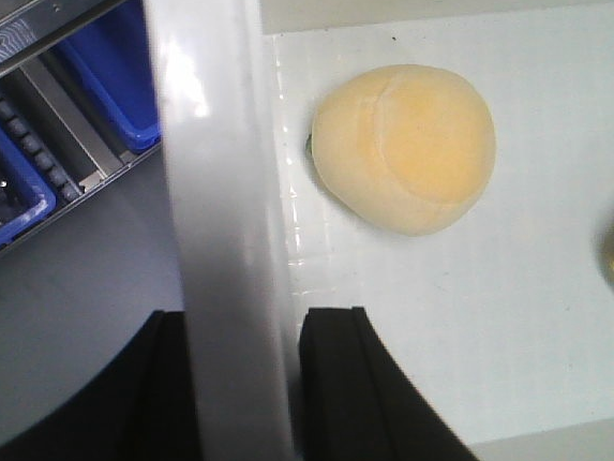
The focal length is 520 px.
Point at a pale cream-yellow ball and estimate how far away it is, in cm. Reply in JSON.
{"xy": [406, 147], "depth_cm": 24.7}
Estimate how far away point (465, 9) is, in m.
0.298
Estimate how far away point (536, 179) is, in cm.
31.7
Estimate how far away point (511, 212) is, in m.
0.315
